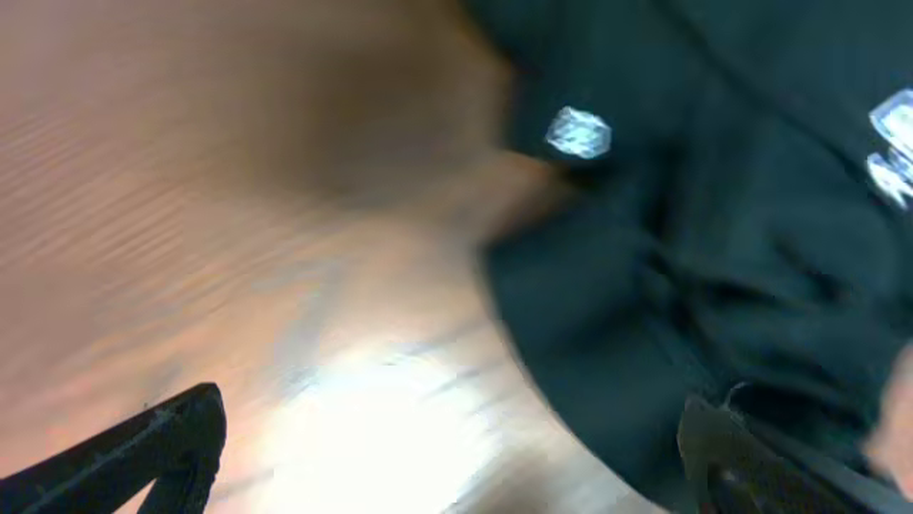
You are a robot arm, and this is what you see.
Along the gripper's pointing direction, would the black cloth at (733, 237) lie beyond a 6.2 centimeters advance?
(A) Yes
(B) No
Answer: (A) Yes
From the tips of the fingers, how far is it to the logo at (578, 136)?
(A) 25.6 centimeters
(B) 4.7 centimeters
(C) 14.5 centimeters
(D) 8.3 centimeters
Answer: (C) 14.5 centimeters
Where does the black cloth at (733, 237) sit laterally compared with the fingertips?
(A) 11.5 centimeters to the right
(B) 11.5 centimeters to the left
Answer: (A) 11.5 centimeters to the right
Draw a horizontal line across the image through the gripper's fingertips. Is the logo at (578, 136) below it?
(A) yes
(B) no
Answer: (B) no
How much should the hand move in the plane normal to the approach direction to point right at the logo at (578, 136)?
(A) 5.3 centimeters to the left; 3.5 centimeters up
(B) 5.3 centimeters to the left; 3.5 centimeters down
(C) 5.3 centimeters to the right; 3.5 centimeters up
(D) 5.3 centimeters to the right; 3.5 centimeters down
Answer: (C) 5.3 centimeters to the right; 3.5 centimeters up
